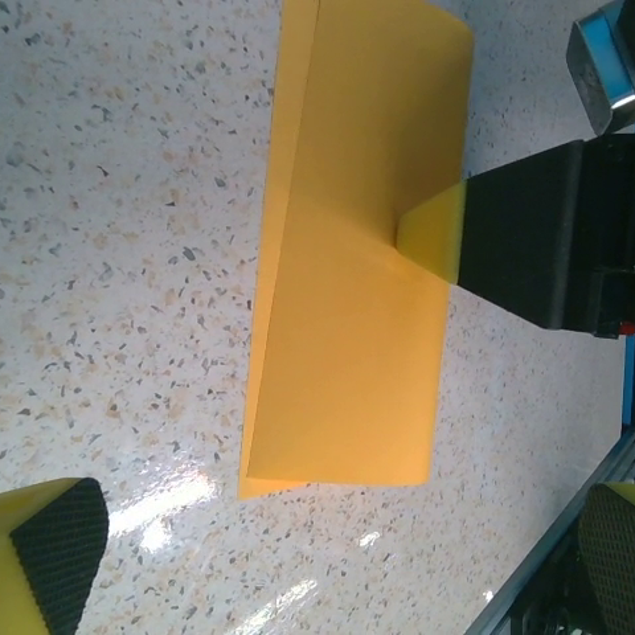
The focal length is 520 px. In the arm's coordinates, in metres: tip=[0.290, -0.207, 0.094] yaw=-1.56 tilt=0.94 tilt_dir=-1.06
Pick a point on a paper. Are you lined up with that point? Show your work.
Paper: pixel (375, 73)
Spot straight below the gripper: (117, 421)
Offset right in the picture ~ 0.116 m
Offset up in the picture ~ 0.131 m
Picture right, in the arm's axes = (cos(yaw), sin(yaw)) = (cos(-1.56), sin(-1.56)) = (0.011, -1.000)
Picture up, in the arm's axes = (-sin(yaw), cos(yaw)) = (1.000, 0.011)
Move = offset right * picture right + offset up * picture up = 0.116 * (0.011, -1.000) + 0.131 * (1.000, 0.011) = (0.132, -0.115) m
Target = tip + move = (0.290, -0.207) + (0.132, -0.115) = (0.422, -0.322) m
Distance to move = sqrt(0.132**2 + (-0.115)**2) = 0.175 m
Lined up (within 0.02 m)? 0.175 >= 0.02, so no
